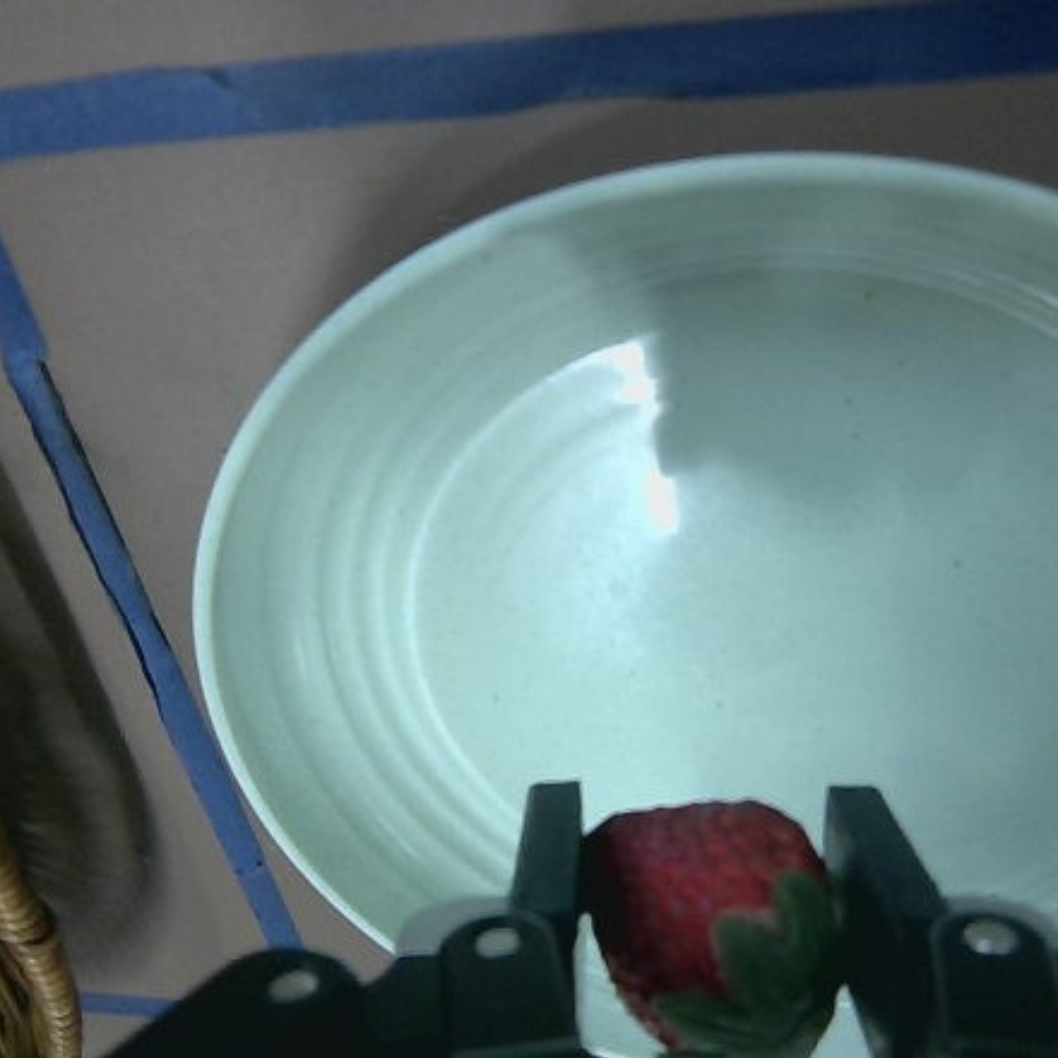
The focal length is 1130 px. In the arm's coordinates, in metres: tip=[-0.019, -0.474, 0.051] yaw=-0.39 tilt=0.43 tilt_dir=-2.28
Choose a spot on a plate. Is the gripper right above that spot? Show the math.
Plate: at (780, 474)
Spot straight below the gripper: (710, 846)
Gap right in the image ≈ 0.006 m
Gap up in the image ≈ 0.035 m
Image right, in the arm's axes = (cos(yaw), sin(yaw)) = (cos(-0.39), sin(-0.39)) = (0.925, -0.380)
Image up, in the arm's axes = (-sin(yaw), cos(yaw)) = (0.380, 0.925)
Move = gap right · image right + gap up · image up = 0.006 · (0.925, -0.380) + 0.035 · (0.380, 0.925) = (0.019, 0.030) m
New position = tip + move = (-0.019, -0.474) + (0.019, 0.030) = (0.000, -0.444) m
Distance to move = √(0.019² + 0.030²) = 0.036 m
Lined up (within 0.02 m)? 0.036 ≥ 0.02, so no
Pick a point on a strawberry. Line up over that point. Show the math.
Strawberry: at (710, 902)
Spot straight below the gripper: (710, 846)
Gap right in the image ≈ 0.002 m
Gap up in the image ≈ 0.020 m (measured in the arm's xy plane; from this camera angle, the point appears below the landing spot)
Image right, in the arm's axes = (cos(yaw), sin(yaw)) = (cos(-0.39), sin(-0.39)) = (0.925, -0.380)
Image up, in the arm's axes = (-sin(yaw), cos(yaw)) = (0.380, 0.925)
Move = gap right · image right + gap up · image up = 0.002 · (0.925, -0.380) + 0.020 · (0.380, 0.925) = (0.009, 0.018) m
New position = tip + move = (-0.019, -0.474) + (0.009, 0.018) = (-0.010, -0.456) m
Distance to move = √(0.009² + 0.018²) = 0.02012 m
Lined up before moving (within 0.02 m)? 0.02012 ≥ 0.02, so no
